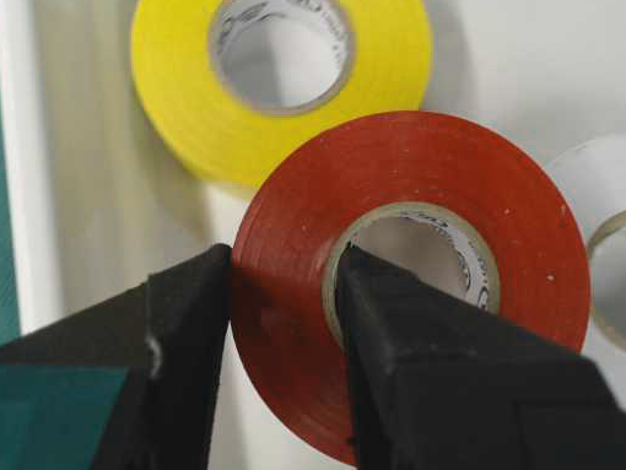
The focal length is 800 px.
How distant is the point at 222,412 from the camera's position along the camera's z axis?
0.656ft

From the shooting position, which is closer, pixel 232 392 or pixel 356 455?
pixel 356 455

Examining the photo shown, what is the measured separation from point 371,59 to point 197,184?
0.182 feet

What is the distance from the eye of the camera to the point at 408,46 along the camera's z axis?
20.1cm

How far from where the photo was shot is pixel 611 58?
22.5cm

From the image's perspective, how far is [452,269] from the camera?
15.6cm

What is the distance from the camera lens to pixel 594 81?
0.223 meters

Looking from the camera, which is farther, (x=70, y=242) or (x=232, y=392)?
(x=232, y=392)

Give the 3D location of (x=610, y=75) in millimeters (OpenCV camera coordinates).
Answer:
(83, -44, 224)

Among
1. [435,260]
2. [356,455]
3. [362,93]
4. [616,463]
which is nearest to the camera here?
[616,463]

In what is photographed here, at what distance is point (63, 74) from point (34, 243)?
0.041m

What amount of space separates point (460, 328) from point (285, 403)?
0.155ft

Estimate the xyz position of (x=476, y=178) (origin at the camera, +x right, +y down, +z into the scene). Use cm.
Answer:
(3.0, -1.0, 14.7)

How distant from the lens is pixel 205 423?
0.129 meters

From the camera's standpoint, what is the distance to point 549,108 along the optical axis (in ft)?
0.724

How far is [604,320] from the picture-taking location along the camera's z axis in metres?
0.193

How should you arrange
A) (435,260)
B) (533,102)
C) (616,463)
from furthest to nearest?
1. (533,102)
2. (435,260)
3. (616,463)

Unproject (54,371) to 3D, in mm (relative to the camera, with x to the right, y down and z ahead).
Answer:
(-28, 15, 86)

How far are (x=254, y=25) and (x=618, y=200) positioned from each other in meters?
0.105

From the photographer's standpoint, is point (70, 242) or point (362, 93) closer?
point (70, 242)

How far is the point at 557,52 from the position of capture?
224 mm

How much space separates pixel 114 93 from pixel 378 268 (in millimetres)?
102
